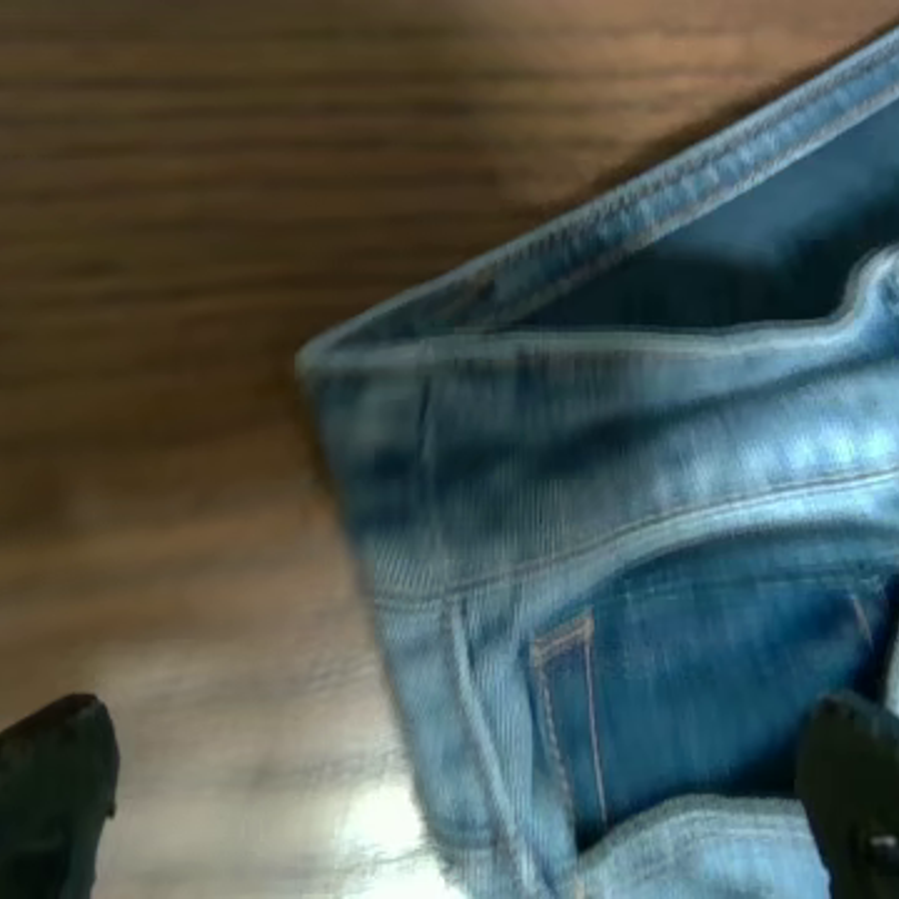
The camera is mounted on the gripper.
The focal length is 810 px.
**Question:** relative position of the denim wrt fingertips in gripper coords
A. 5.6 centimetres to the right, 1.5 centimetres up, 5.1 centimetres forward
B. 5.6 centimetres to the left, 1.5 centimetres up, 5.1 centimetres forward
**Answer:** A

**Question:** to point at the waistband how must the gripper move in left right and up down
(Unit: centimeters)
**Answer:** 1.3 centimetres to the right, 1.5 centimetres up

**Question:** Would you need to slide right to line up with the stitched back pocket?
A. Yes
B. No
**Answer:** A

